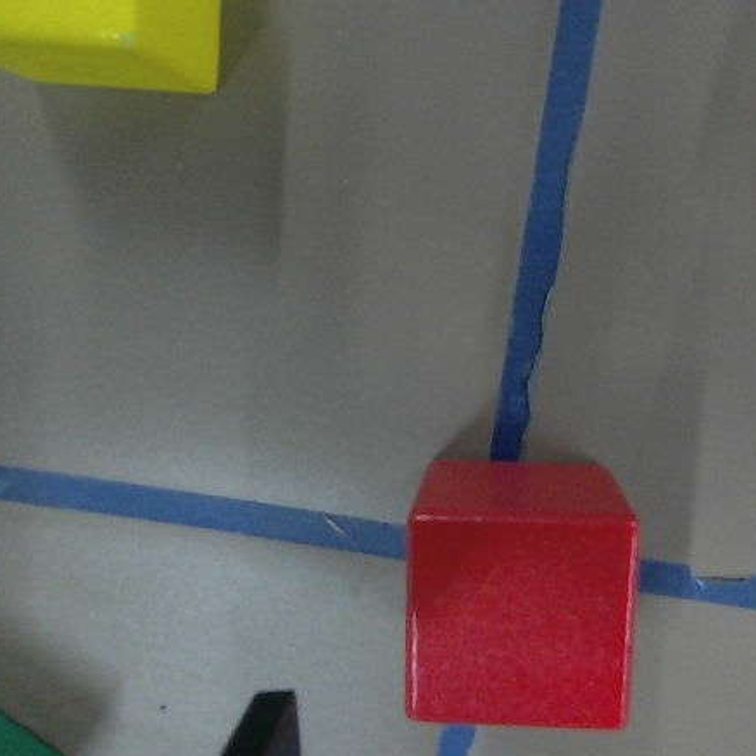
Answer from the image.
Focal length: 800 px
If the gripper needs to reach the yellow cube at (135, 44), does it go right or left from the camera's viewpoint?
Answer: left
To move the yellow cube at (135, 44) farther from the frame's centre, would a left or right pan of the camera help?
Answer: right
